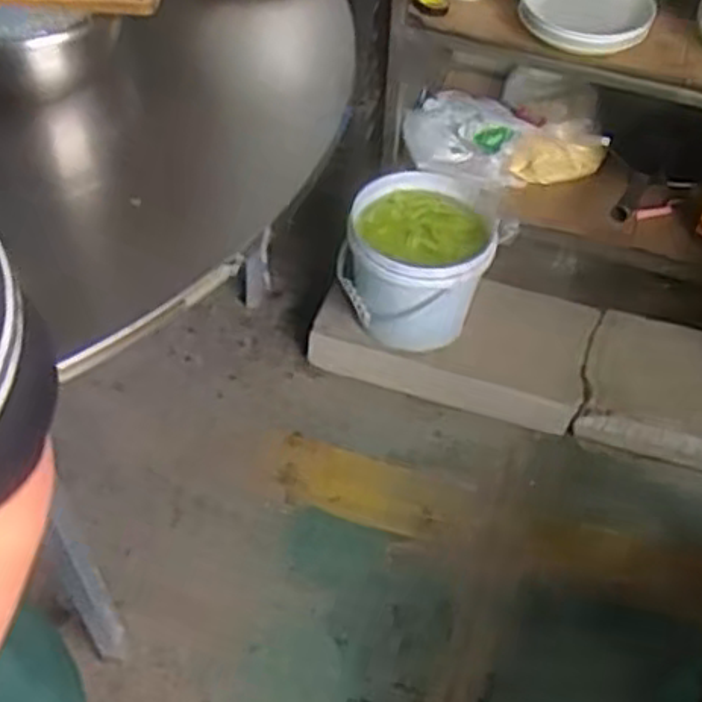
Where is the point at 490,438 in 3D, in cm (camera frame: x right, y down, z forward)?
(24.2, 15.2, 158.3)

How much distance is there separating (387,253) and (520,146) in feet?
1.731

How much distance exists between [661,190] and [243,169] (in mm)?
998

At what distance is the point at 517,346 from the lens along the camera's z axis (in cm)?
156.5

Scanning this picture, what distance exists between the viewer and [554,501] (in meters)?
1.502

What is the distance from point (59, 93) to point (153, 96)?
0.327ft

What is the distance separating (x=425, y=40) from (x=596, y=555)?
0.877 meters

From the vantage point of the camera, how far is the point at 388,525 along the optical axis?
1497 mm

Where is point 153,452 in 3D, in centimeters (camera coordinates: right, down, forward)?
(-32.1, 16.6, 152.7)

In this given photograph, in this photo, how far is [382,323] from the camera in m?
1.542

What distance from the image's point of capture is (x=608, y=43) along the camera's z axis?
1.375 m

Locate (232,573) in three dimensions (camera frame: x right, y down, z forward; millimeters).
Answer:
(-179, 342, 1425)

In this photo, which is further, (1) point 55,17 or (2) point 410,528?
(2) point 410,528

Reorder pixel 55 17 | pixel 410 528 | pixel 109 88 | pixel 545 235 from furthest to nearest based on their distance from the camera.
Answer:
1. pixel 545 235
2. pixel 410 528
3. pixel 109 88
4. pixel 55 17

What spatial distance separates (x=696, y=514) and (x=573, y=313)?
1.295ft

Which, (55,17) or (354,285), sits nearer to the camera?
(55,17)

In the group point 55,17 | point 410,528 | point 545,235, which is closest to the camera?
point 55,17

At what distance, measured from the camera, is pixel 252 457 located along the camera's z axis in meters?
1.551

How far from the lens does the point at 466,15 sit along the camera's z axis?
147.2 centimetres

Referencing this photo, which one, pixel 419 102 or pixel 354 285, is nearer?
pixel 354 285

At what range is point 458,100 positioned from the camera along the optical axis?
6.030ft

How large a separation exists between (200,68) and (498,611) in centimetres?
88.6

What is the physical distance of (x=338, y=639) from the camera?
4.499 feet
